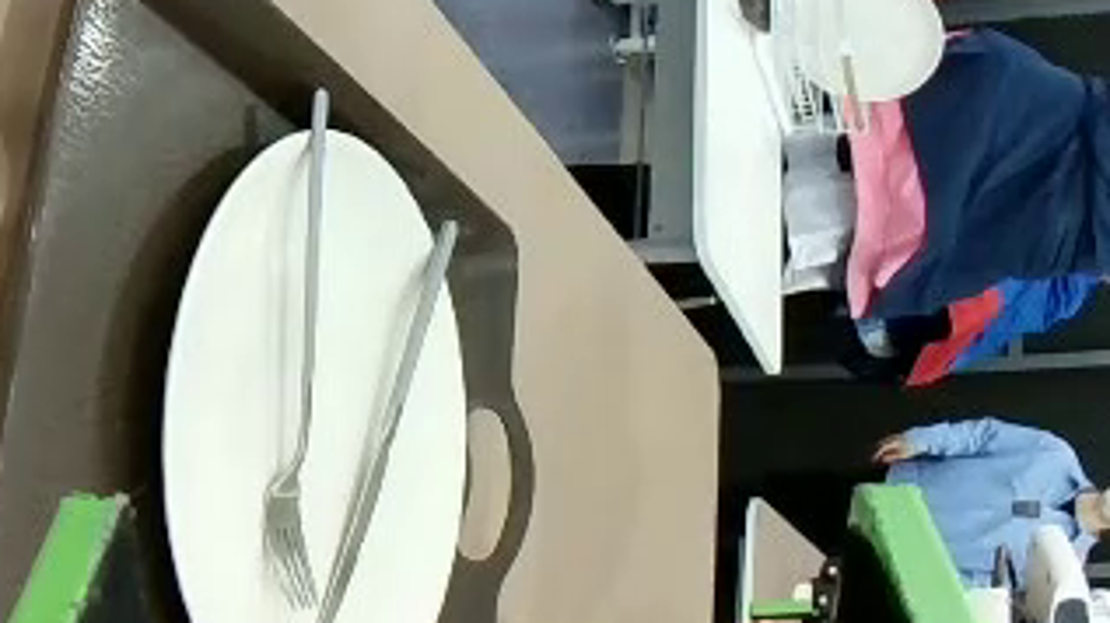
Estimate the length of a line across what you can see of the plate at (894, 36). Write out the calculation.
Actual size: about 24.4 cm
Edge pixels: (796, 31), (943, 31)
Size in the image = 943 - 796 = 147 px
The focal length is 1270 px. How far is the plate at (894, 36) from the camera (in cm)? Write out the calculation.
Depth = focal length * actual size / size in the image = 1270 * 24.4 / 147 = 210.8 cm
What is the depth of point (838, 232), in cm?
234.8
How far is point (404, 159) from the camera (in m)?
0.598
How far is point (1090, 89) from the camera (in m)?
2.203
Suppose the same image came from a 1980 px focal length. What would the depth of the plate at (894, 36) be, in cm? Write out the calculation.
Depth = focal length * actual size / size in the image = 1980 * 24.4 / 147 = 328.7 cm
